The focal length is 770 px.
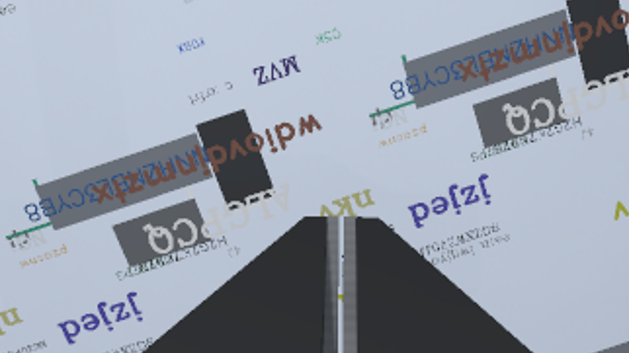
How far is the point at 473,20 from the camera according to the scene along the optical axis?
0.15m

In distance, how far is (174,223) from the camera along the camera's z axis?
157mm

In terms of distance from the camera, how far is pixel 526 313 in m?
0.17

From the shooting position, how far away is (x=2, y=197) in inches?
6.05

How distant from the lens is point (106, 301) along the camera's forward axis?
0.532 ft

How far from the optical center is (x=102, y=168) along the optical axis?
6.02 inches
